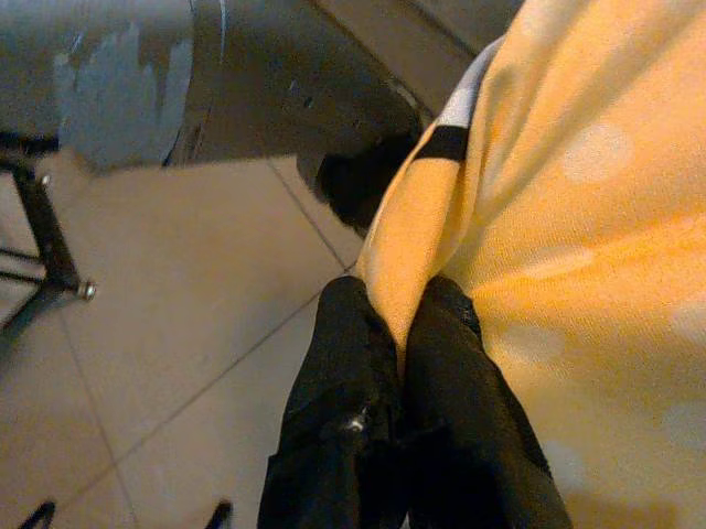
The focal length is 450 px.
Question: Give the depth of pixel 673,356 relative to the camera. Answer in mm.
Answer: roughly 79 millimetres

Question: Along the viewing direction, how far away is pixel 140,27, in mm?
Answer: roughly 156 millimetres

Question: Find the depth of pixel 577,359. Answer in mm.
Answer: roughly 89 millimetres

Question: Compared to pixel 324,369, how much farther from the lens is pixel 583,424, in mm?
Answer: roughly 27 millimetres

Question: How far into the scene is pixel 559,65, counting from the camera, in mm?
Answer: roughly 77 millimetres

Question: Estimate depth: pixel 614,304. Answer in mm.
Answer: roughly 81 millimetres

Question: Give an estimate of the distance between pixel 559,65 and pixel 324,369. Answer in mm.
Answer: roughly 65 millimetres

